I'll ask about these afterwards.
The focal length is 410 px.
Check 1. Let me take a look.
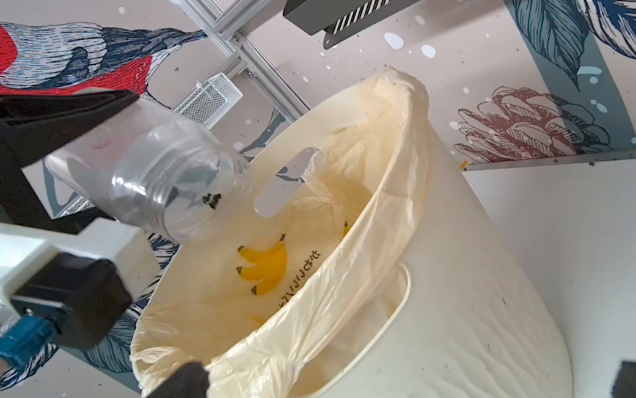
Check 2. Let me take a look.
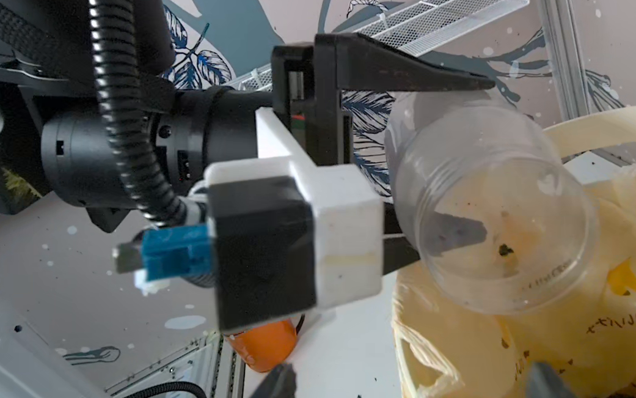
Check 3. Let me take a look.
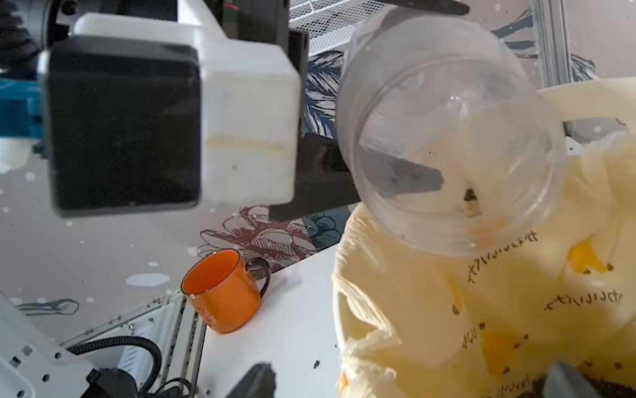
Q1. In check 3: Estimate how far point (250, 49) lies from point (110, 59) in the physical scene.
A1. About 0.028 metres, straight-line.

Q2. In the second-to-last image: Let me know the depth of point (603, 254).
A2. The depth is 0.306 metres.

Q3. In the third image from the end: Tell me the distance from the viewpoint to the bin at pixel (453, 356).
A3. Somewhere near 0.264 metres.

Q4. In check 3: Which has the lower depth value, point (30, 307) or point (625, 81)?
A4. Point (625, 81).

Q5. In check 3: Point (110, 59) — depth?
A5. Looks like 0.084 metres.

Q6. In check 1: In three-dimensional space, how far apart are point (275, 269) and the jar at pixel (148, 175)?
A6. Just about 0.221 metres.

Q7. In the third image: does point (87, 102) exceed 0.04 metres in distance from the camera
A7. yes

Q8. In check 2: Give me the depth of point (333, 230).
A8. It's 0.111 metres away.

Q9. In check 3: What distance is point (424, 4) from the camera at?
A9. It's 0.154 metres away.

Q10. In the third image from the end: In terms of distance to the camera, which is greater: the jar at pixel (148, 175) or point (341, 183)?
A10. Point (341, 183) lies farther out.

